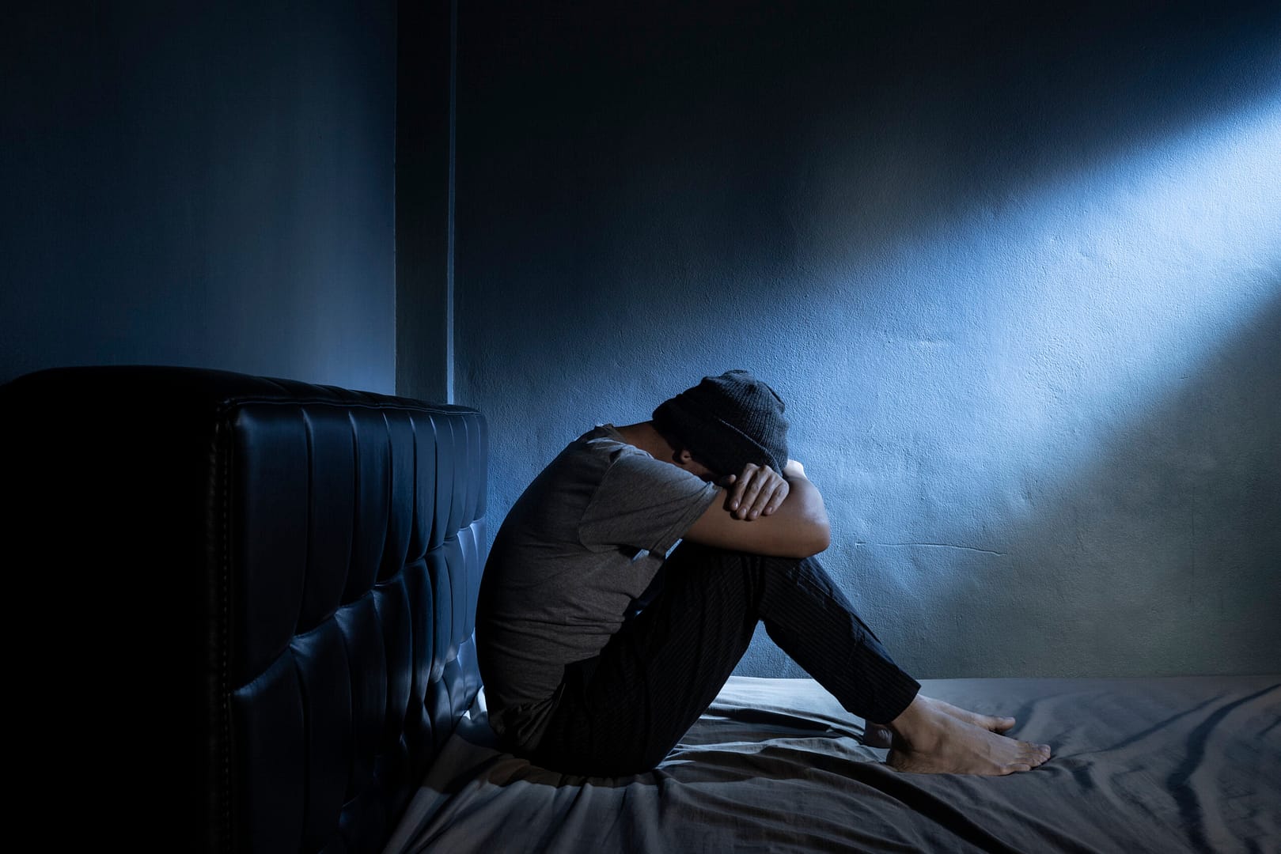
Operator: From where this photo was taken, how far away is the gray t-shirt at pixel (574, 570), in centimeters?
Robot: Around 162.4 cm.
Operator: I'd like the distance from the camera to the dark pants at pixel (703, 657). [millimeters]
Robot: That's 1617 mm.
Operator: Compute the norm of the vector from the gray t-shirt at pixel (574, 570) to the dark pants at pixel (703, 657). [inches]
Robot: Somewhere around 9.2 in.
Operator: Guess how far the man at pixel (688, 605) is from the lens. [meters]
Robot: It's about 1.631 m away.
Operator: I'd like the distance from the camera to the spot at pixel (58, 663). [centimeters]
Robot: Depth: 92.2 cm.
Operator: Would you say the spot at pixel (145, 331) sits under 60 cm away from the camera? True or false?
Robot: false
